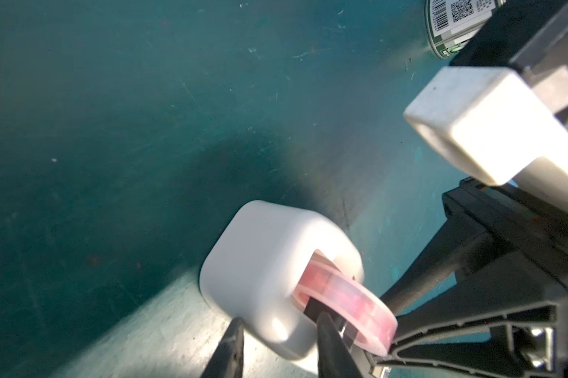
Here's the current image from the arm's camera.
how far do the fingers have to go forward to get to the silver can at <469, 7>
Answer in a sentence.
Along the gripper's pointing direction, the silver can at <469, 7> lies ahead of the fingertips by 210 millimetres.
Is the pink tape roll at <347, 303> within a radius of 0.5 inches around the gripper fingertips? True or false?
False
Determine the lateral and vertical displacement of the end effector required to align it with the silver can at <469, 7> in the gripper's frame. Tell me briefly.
You'd move 179 millimetres to the right and 110 millimetres up.
